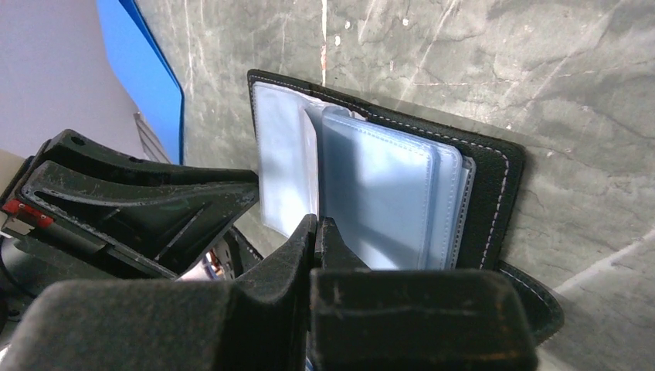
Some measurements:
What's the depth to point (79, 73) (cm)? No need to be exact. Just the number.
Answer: 50
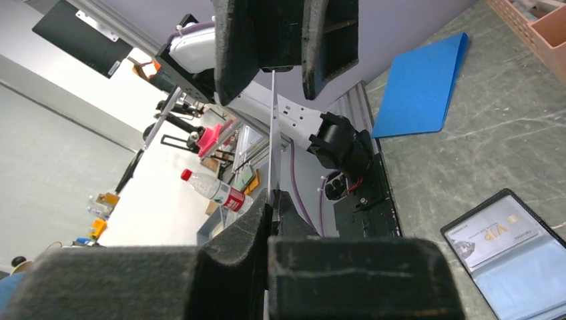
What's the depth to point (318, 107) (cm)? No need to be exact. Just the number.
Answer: 86
